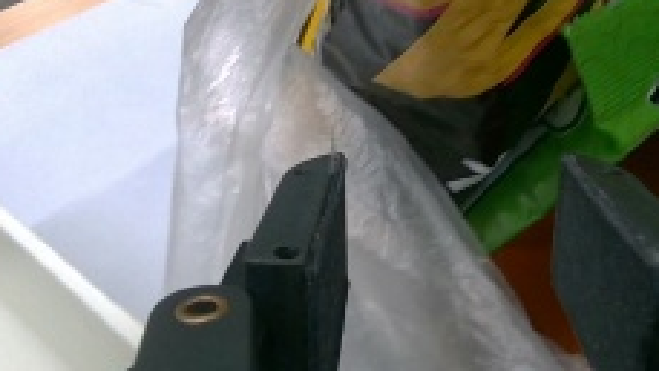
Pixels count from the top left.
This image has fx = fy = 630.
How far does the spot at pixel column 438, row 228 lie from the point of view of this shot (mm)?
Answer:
165 millimetres.
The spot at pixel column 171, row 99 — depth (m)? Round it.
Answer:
0.36 metres.
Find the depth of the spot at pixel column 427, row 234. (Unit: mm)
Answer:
166 millimetres.
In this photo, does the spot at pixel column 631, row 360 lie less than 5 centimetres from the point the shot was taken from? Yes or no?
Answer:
No.
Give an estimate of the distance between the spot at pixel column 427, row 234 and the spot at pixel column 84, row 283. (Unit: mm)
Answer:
88 millimetres.
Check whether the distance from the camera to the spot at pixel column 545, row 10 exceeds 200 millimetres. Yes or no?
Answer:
No.
